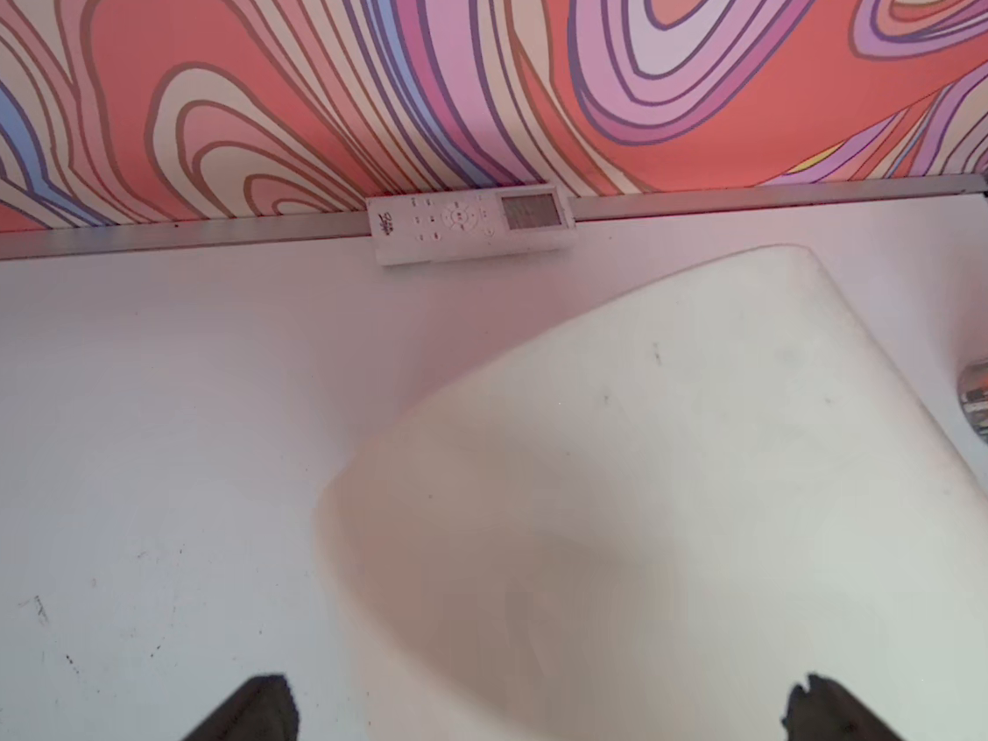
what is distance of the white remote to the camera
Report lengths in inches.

Roughly 17.2 in

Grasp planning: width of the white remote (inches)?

Roughly 2.1 in

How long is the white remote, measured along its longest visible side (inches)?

Roughly 6.1 in

